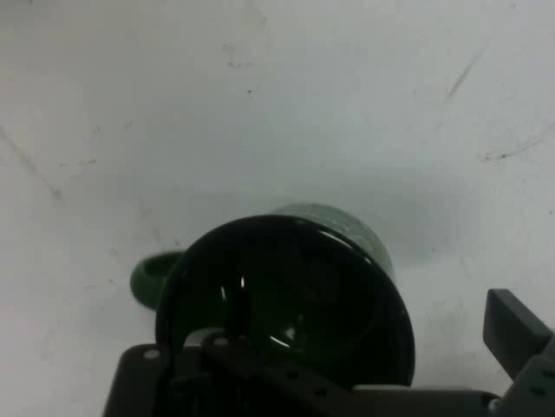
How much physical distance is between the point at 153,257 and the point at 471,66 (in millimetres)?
178

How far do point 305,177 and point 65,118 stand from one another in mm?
132

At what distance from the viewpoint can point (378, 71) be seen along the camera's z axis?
0.788 feet

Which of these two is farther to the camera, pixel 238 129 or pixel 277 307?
pixel 238 129

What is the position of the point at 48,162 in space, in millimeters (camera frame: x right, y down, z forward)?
(-123, -25, 284)

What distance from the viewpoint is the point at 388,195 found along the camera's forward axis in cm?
24.7

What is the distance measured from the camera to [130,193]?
277 millimetres

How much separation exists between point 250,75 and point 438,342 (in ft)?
0.514

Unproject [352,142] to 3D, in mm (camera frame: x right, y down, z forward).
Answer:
(35, -31, 247)

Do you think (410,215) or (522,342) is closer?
(522,342)

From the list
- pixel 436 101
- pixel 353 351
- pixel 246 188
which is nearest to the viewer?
pixel 353 351

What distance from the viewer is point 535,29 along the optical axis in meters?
0.224

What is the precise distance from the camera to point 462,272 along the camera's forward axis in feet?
0.803

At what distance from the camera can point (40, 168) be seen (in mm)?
286

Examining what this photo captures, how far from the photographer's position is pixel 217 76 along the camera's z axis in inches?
10.13

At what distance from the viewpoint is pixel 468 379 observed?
251 millimetres

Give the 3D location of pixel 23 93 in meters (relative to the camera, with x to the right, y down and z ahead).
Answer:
(-0.135, -0.061, 0.282)

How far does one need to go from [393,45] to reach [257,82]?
6.5 centimetres

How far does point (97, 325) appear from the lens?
11.49 inches

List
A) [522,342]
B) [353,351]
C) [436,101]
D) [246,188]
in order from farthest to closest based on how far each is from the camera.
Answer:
[246,188]
[436,101]
[353,351]
[522,342]

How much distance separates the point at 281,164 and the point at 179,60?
0.073 m

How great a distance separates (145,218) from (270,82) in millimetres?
97

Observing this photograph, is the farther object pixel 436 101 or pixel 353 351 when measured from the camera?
pixel 436 101
